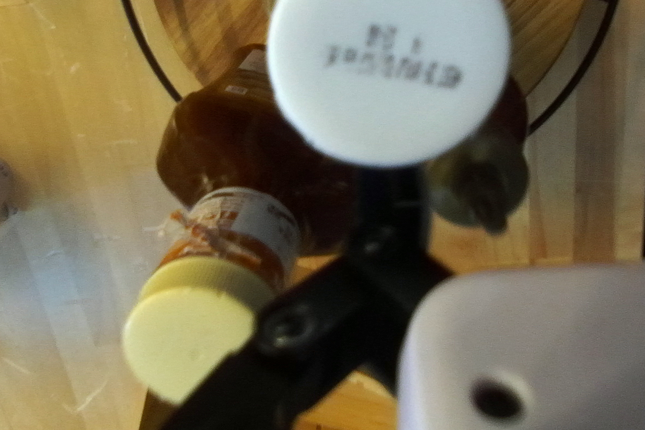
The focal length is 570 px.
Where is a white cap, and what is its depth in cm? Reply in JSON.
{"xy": [390, 25], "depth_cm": 9.1}
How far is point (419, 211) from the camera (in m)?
0.123
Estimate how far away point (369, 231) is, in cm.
12.1
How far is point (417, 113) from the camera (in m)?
0.096
